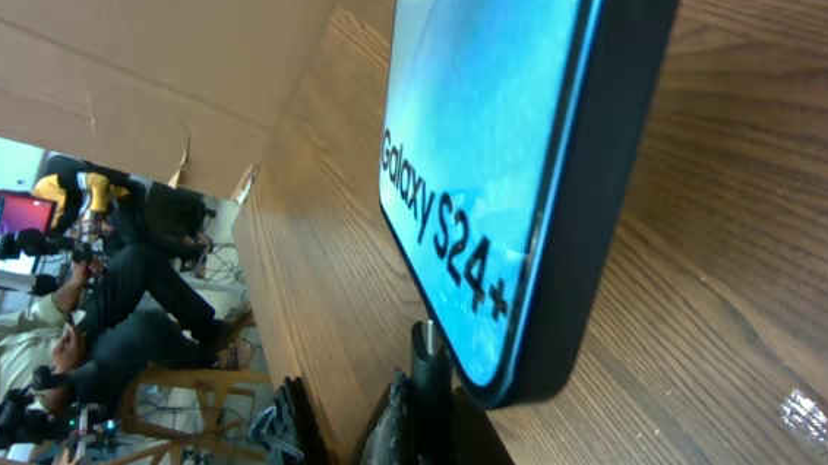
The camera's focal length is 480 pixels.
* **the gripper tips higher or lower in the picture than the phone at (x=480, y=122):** lower
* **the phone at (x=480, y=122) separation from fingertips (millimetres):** 61
